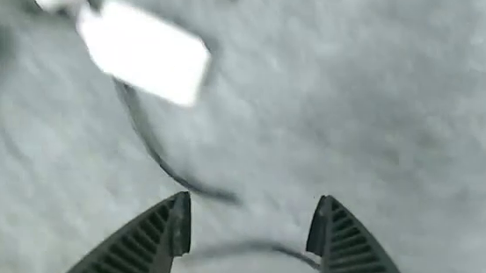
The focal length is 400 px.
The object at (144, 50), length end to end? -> around 6.8 cm
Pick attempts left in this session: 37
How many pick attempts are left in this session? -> There are 37 pick attempts left.
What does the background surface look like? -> Mottled grey
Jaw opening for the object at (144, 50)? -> The object at (144, 50): about 3.6 cm.
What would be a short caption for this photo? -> Blurry view from a gripper camera
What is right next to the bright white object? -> A dark, curved, cord-like line
